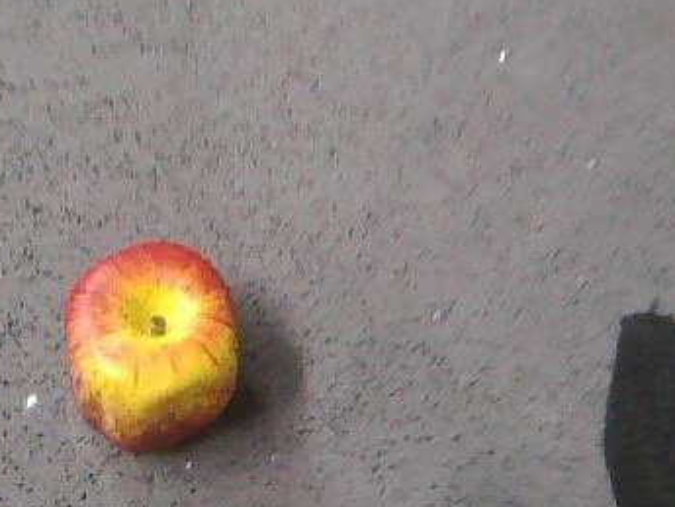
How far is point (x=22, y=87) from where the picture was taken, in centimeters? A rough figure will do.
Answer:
about 46cm
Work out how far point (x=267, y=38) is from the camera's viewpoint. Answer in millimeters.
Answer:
about 501mm
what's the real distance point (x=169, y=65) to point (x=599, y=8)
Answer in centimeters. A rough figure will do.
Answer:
about 26cm
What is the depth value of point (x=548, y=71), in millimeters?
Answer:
about 533mm
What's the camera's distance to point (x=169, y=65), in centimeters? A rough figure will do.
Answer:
about 48cm
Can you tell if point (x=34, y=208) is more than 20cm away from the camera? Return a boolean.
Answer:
true
